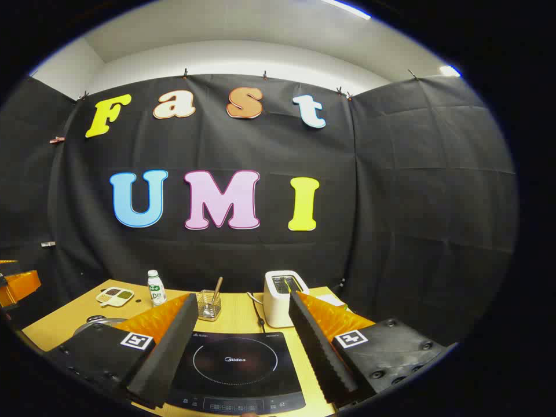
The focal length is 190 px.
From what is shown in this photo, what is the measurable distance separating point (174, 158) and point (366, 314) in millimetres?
1508

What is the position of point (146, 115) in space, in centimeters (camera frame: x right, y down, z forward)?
(-69.3, -60.7, 72.0)

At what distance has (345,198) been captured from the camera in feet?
3.65

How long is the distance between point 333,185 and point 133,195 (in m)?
1.11

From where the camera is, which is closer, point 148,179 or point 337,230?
point 148,179

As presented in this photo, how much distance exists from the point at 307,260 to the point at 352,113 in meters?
1.23

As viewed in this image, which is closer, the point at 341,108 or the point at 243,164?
the point at 243,164

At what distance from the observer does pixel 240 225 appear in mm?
921

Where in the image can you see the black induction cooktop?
(233, 362)

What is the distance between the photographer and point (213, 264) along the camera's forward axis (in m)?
0.88

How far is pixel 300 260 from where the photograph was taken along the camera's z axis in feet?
3.36

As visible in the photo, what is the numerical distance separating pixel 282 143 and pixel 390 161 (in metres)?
0.66

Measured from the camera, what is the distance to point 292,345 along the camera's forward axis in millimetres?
422

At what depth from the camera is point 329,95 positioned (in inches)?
44.05

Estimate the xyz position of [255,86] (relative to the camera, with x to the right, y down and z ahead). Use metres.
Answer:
(-0.094, -0.873, 0.940)

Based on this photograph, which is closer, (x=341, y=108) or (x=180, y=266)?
(x=180, y=266)

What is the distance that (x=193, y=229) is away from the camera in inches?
33.47

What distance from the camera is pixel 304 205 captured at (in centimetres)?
102.3
